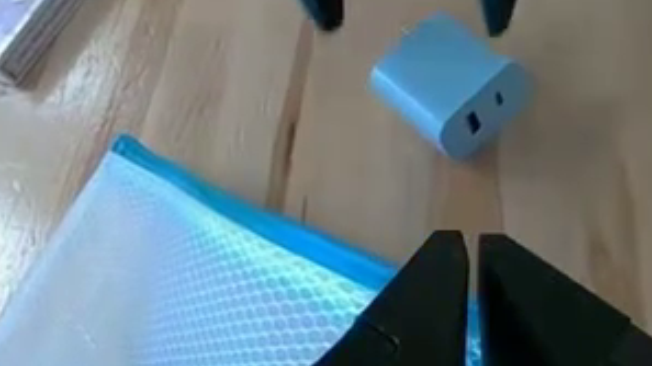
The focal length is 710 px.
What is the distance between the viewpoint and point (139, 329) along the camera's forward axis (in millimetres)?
299

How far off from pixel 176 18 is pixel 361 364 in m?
0.358

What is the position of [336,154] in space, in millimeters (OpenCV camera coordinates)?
(5, -12, 297)

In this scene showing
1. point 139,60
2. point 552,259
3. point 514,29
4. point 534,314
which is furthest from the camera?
point 139,60

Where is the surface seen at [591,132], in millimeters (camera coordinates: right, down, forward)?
(96, -18, 248)

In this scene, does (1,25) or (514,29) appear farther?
(1,25)

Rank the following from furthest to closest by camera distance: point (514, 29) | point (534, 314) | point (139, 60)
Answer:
point (139, 60) → point (514, 29) → point (534, 314)

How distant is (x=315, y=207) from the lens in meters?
0.289

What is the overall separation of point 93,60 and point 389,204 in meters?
0.220

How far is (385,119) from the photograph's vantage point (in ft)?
0.967

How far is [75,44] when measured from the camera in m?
0.427

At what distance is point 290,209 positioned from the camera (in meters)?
0.294

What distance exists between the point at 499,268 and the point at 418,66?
18.0cm

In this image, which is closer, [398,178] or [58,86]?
[398,178]

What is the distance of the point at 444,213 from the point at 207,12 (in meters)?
0.195

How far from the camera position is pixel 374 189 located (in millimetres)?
280

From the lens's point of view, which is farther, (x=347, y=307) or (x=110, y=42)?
(x=110, y=42)

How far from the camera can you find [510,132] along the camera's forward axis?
264mm

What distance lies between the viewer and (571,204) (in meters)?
0.239

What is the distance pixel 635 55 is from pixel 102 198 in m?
0.246

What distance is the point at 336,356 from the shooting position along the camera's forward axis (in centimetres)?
6.7

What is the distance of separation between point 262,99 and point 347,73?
1.72 inches

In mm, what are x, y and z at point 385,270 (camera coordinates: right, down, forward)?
(22, 31, 258)
